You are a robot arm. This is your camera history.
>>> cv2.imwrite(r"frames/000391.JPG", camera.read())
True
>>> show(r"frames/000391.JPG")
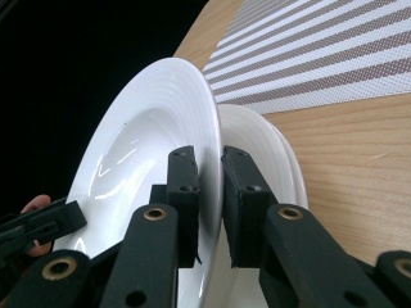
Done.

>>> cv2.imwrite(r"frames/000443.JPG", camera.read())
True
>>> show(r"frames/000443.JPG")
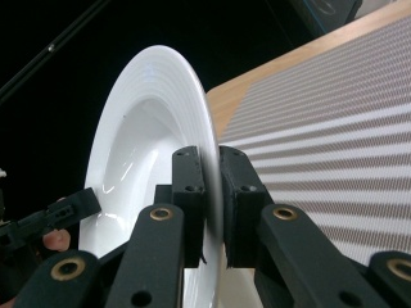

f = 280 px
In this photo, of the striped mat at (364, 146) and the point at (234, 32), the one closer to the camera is the striped mat at (364, 146).
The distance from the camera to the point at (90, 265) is two inches.
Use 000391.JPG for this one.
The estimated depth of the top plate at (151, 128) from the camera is eight inches.
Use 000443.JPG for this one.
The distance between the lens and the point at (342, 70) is fourteen inches.
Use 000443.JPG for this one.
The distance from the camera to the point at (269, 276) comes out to three inches.
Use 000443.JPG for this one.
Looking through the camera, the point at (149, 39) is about forty-nine inches away.
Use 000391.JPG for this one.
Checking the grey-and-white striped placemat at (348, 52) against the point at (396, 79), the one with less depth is the point at (396, 79).
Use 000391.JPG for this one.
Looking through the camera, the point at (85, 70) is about forty-one inches away.
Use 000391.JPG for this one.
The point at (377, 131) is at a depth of six inches.
